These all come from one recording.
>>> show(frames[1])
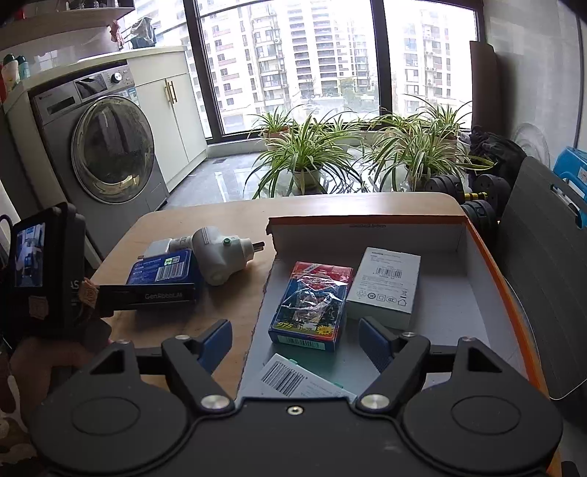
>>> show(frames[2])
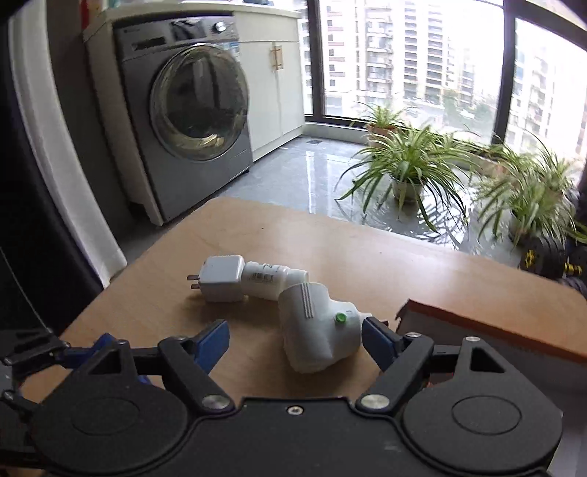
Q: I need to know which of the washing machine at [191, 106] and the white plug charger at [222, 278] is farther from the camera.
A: washing machine
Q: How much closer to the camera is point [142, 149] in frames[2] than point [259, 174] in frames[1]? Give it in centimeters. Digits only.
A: 70.9
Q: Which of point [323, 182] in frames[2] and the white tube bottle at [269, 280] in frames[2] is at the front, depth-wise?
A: white tube bottle at [269, 280] in frames[2]
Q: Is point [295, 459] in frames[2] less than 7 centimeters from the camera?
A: Yep
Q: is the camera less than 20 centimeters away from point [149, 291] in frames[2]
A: Nope
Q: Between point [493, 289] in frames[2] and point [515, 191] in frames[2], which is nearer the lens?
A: point [493, 289] in frames[2]
